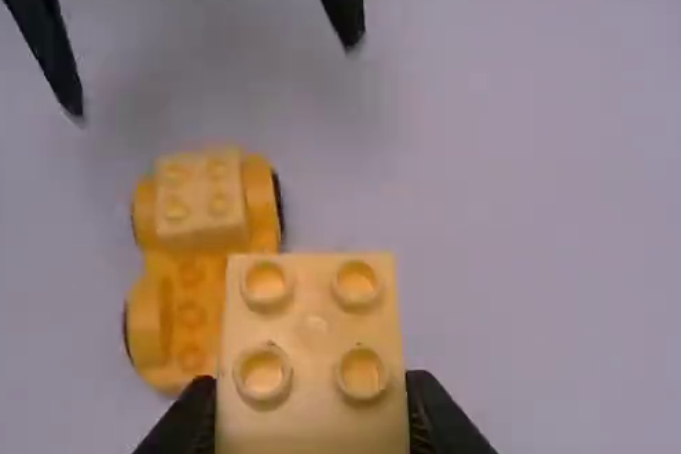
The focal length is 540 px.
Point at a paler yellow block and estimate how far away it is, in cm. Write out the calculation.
Position in the image: (311, 409)
Edges: (218, 392), (405, 392)
Apparent size = 405 - 218 = 187 px
Real size ≈ 3.0 cm
Distance = focal length * real size / apparent size = 540 * 3.0 / 187 = 8.7 cm
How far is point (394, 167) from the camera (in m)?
0.250
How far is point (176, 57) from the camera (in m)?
0.299
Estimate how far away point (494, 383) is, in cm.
19.4
